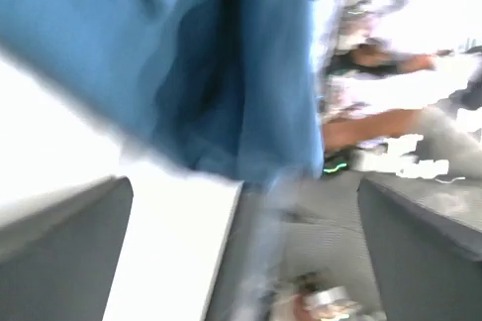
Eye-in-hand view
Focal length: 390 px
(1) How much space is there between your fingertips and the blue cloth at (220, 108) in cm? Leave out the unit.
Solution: 5.1
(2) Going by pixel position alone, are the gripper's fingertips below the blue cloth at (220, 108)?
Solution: yes
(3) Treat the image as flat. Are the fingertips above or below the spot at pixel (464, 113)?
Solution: below
